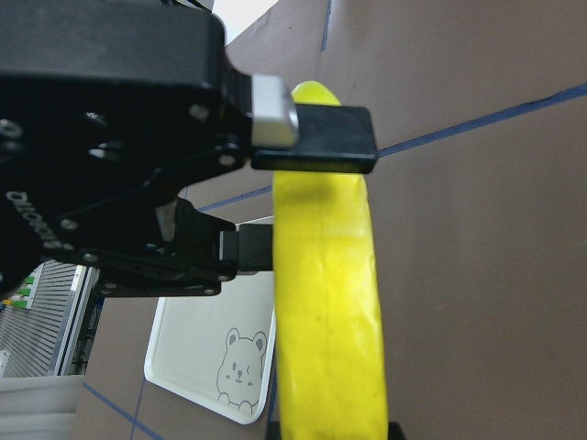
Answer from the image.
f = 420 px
Q1. Of the surface at (202, 87) and the surface at (458, 156), which is a longer way from the camera?
1: the surface at (202, 87)
2: the surface at (458, 156)
A1. 2

Q2. From this vantage point, how far off is the surface at (492, 51)?
1: 398 millimeters
2: 1599 millimeters
3: 797 millimeters
4: 198 millimeters
A2. 1

Q3. Nearer to camera: the surface at (304, 298), or the surface at (566, 68)?
1: the surface at (304, 298)
2: the surface at (566, 68)
A3. 1

